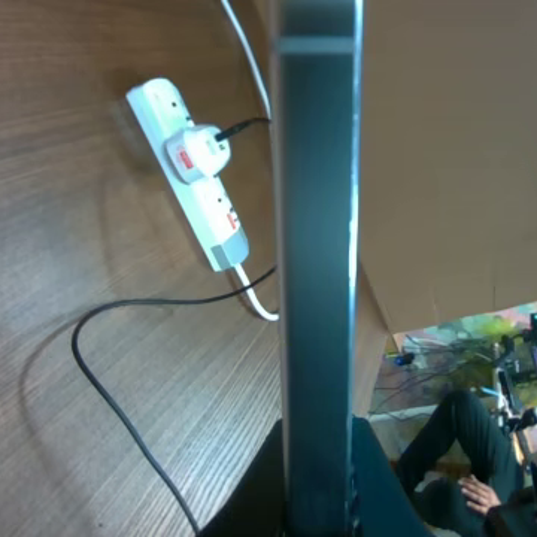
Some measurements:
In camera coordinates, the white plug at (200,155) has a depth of 46.6 cm.
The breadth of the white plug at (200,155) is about 5.4 cm.
